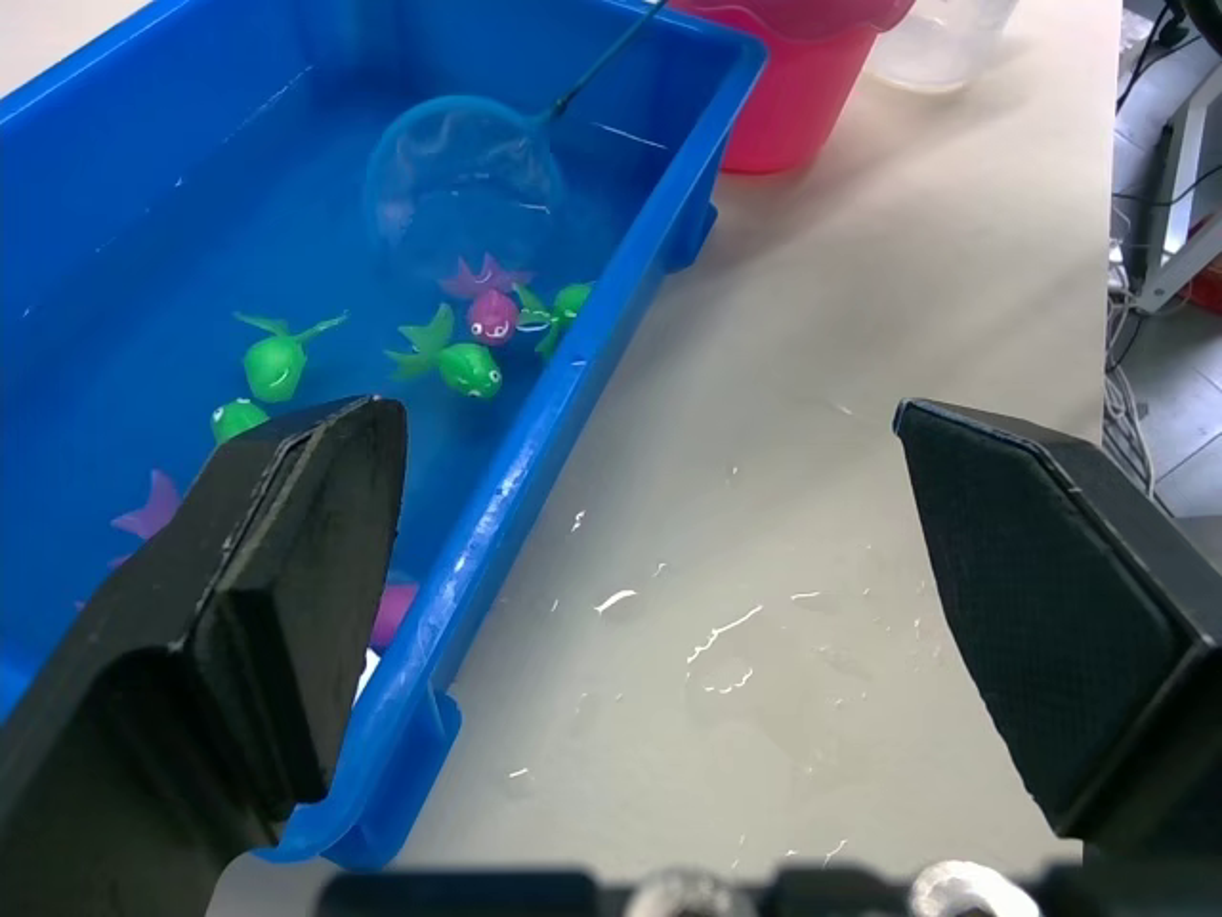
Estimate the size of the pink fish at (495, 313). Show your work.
Real size ≈ 1.7 cm
Edge pixels: (479, 338), (507, 297)
Apparent size = √((507 - 479)² + (338 - 297)²) = 50 px
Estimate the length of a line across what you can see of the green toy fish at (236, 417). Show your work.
Real size ≈ 1.5 cm
Edge pixels: (212, 430), (256, 407)
Apparent size = √((256 - 212)² + (430 - 407)²) = 50 px
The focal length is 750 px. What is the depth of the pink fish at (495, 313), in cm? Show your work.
Depth = focal length · real size / apparent size = 750 · 1.7 / 50 = 25.5 cm
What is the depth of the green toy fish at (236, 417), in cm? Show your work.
Depth = focal length · real size / apparent size = 750 · 1.5 / 50 = 22.5 cm
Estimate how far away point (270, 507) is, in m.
0.062
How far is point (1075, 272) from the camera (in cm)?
36.8
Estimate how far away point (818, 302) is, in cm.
34.0
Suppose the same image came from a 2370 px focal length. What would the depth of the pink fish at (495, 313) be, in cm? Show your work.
Depth = focal length · real size / apparent size = 2370 · 1.7 / 50 = 80.6 cm
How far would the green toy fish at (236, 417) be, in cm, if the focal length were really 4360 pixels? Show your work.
Depth = focal length · real size / apparent size = 4360 · 1.5 / 50 = 130.8 cm
